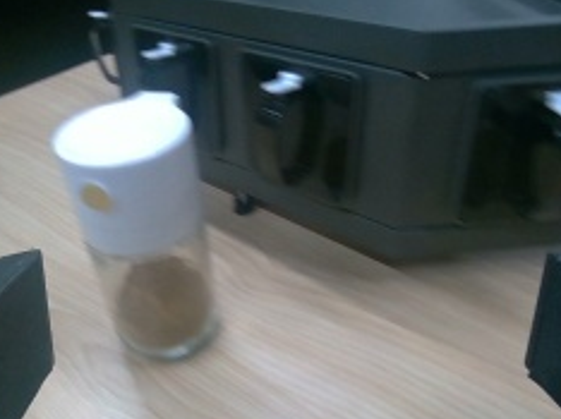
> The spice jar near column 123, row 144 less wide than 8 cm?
yes
